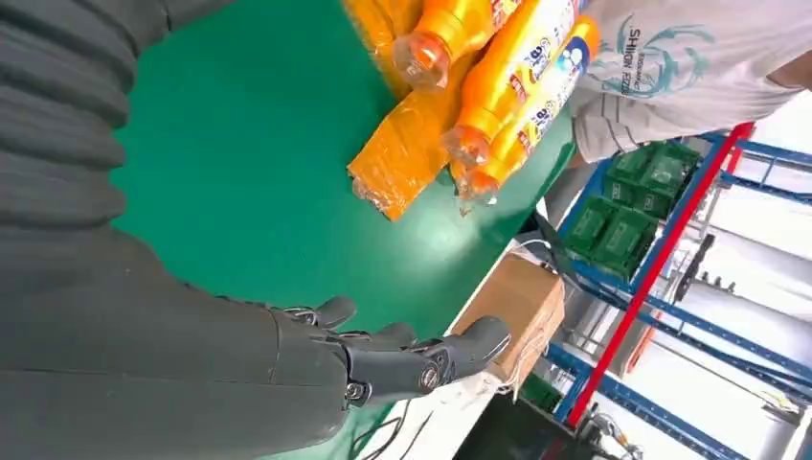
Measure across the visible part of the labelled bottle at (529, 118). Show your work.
True size: about 28.7 cm
Opposite edges: (463, 198), (597, 37)
Size in the image = sqrt((597 - 463)^2 + (198 - 37)^2) = 209 px
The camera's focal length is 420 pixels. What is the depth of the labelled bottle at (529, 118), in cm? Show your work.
Depth = focal length * true size / size in the image = 420 * 28.7 / 209 = 57.7 cm
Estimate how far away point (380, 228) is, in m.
0.526
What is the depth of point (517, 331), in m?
0.770
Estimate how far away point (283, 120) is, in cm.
36.2
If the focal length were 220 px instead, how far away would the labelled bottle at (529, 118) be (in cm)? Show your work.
Depth = focal length * true size / size in the image = 220 * 28.7 / 209 = 30.2 cm
